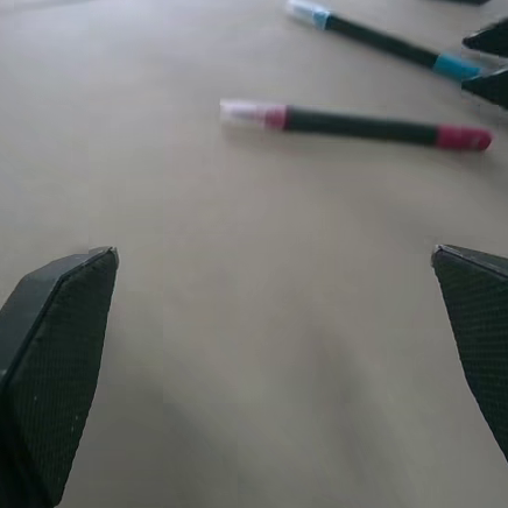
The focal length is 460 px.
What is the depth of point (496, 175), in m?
0.214
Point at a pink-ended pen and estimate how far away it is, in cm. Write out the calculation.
Pixel: (267, 115)
Endpoints: (222, 110), (490, 141)
Apparent span = √((490 − 222)² + (141 − 110)²) = 270 px
True span ≈ 13.3 cm
Depth = focal length × true span / apparent span = 460 × 13.3 / 270 = 22.7 cm
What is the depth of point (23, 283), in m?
0.075
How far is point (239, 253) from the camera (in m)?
0.155
